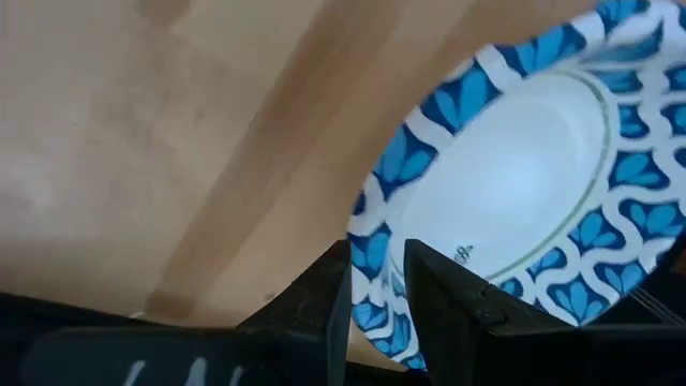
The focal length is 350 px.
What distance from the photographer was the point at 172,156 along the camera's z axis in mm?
137

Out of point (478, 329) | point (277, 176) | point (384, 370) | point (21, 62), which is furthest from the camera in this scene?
point (384, 370)

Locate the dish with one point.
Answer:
(537, 183)

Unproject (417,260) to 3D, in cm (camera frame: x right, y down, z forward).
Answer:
(1.8, 1.6, 8.9)

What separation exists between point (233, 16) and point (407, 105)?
0.078 metres

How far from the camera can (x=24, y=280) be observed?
14.7 cm

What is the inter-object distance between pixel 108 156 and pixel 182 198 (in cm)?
3.1

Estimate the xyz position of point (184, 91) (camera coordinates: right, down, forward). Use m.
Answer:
(-0.059, -0.038, 0.126)

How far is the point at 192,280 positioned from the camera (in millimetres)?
172

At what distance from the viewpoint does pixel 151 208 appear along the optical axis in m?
0.146

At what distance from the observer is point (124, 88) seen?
0.120m

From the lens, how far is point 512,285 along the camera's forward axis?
0.673 feet

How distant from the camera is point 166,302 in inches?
6.91

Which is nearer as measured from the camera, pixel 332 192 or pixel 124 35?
pixel 124 35

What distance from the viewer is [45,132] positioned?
120 millimetres

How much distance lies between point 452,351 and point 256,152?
0.355 ft

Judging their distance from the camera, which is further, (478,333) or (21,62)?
(21,62)

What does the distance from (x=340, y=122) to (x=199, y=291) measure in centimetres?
11.2
